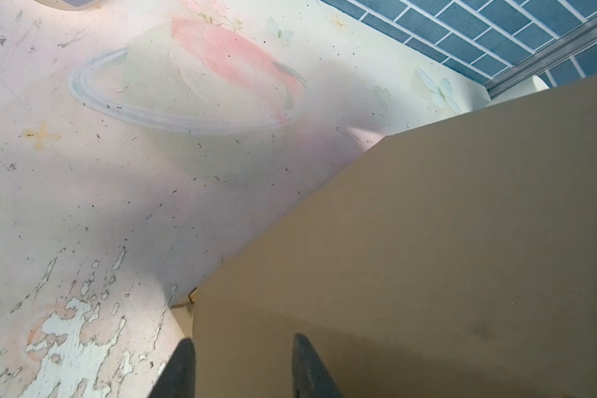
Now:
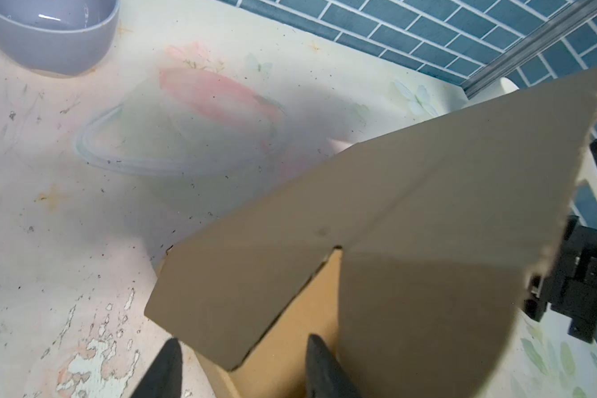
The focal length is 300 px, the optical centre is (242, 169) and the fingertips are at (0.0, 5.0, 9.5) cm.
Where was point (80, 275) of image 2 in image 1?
[65, 224]
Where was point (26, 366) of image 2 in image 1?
out of view
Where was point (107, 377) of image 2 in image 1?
[87, 342]
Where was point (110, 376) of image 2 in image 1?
[90, 342]
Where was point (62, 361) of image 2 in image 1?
[35, 319]
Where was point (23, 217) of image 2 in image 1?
[5, 152]
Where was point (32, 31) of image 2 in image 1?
out of view
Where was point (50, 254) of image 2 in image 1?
[32, 197]
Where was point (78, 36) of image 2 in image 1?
out of view
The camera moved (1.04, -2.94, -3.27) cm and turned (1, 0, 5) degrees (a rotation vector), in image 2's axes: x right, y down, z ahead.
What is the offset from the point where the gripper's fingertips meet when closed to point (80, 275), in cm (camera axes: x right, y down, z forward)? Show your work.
Same point in image 1: (65, 224)
Lens distortion: small, but non-square pixels can throw off triangulation
Estimated depth ≈ 24.5 cm
Right of the camera ≈ -13.2 cm
Down from the camera ≈ 8.0 cm
From the fingertips = (right, down, depth) - fingertips = (-13.2, 8.0, 24.5) - (0.0, 5.0, 9.5) = (-13.2, 3.0, 15.0) cm
Between the fingers? no
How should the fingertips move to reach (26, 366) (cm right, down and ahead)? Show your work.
Same point in image 1: out of view, so can't triangulate
Estimated depth ≈ 20.9 cm
Right of the camera ≈ -15.0 cm
Down from the camera ≈ 12.8 cm
From the fingertips = (right, down, depth) - fingertips = (-15.0, 12.8, 20.9) - (0.0, 5.0, 9.5) = (-15.0, 7.8, 11.4) cm
Between the fingers? no
